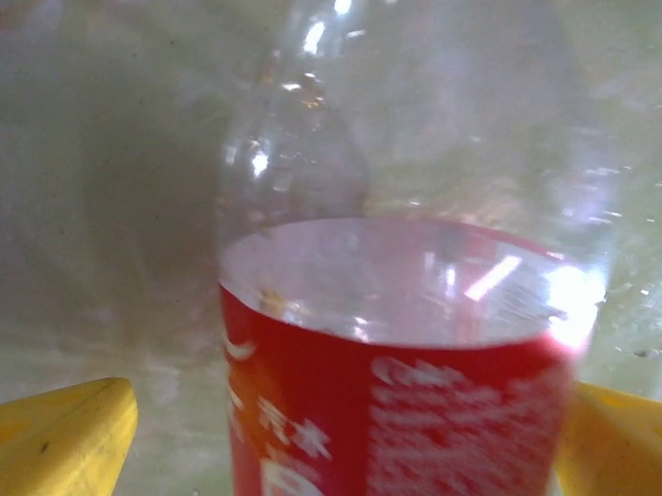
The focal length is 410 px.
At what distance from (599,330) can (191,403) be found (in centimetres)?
12.5

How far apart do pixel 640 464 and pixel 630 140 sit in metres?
0.085

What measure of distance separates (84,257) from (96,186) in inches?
0.66

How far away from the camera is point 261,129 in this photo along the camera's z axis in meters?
0.092

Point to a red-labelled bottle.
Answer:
(399, 394)

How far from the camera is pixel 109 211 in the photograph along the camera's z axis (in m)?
0.091

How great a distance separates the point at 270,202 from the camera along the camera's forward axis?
9.8cm

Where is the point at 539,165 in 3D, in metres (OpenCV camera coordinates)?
(0.055, -0.022, 0.108)

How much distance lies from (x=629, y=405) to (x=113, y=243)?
0.113m

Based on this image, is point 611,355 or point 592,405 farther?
point 611,355

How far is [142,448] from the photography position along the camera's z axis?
0.110m

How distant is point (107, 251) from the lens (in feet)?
0.306

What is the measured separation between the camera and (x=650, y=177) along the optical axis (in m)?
0.115

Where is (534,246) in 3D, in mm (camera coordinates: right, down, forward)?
(57, 0, 114)

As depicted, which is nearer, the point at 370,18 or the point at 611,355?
the point at 370,18

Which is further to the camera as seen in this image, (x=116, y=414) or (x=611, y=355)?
(x=611, y=355)

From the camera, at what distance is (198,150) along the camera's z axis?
91 millimetres

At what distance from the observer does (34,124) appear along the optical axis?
8.3 centimetres
